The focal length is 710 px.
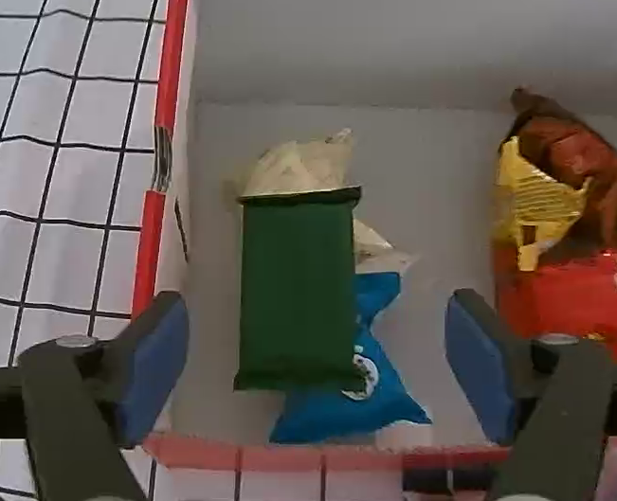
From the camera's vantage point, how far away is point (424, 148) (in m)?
0.392

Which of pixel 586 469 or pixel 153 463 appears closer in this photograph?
pixel 586 469

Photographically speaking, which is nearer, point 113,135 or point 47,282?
point 47,282

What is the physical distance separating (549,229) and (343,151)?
107 mm

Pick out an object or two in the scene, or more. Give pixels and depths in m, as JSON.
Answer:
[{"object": "white cardboard box", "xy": [421, 23], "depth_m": 0.342}]

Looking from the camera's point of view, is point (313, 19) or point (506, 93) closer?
point (313, 19)

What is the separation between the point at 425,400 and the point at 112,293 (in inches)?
6.33

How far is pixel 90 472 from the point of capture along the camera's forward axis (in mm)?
72

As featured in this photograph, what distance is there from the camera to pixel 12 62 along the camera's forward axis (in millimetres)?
399

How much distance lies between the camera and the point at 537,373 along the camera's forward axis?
99 mm

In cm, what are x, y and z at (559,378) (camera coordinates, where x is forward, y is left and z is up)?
(9.0, -3.3, -1.8)

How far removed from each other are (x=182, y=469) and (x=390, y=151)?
0.661ft

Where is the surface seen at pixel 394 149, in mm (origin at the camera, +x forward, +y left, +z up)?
(390, -48, 56)

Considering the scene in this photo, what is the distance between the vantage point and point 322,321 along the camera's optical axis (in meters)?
0.292

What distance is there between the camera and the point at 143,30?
0.416 meters

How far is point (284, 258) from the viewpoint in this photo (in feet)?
0.986

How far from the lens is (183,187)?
32.2 centimetres

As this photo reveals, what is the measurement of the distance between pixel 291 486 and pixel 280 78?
0.689ft
